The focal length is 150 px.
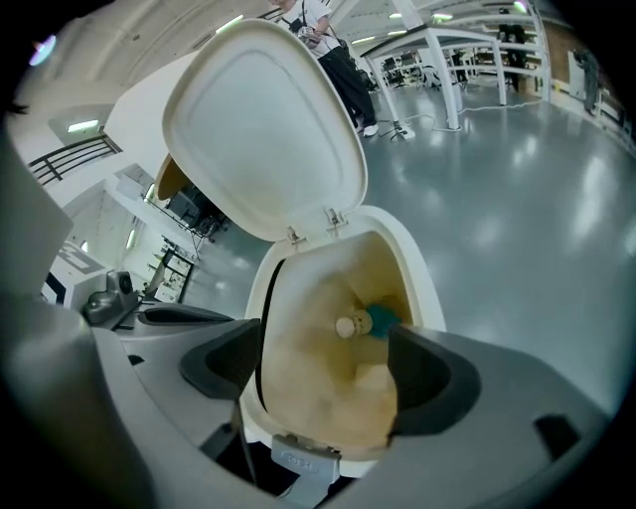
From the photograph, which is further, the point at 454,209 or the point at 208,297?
the point at 208,297

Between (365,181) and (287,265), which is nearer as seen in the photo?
(365,181)

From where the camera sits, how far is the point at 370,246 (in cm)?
19.9

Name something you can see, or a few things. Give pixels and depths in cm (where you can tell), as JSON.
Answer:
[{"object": "cream trash bin", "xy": [424, 270], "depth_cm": 12.5}, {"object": "teal scrap", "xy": [383, 321]}, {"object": "person", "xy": [333, 45]}]

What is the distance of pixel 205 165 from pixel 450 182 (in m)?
0.881

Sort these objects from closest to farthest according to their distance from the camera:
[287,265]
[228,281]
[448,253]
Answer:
[287,265] < [448,253] < [228,281]

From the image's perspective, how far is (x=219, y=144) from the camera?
0.413ft

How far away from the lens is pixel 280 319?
0.213 meters

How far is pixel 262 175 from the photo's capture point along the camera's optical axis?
15.4 centimetres

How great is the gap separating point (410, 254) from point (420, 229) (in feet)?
1.673

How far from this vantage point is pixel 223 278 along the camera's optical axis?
4.220 feet

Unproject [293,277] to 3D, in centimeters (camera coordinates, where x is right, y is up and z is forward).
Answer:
(-4.3, -3.6, 23.8)

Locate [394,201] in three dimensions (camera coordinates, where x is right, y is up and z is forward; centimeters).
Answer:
(35.6, 26.3, 66.3)

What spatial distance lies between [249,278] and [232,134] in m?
1.050

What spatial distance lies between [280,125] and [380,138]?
1394 millimetres

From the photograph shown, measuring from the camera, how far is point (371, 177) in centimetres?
83.9

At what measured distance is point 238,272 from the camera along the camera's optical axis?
1.160m

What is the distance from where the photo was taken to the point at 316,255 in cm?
23.0
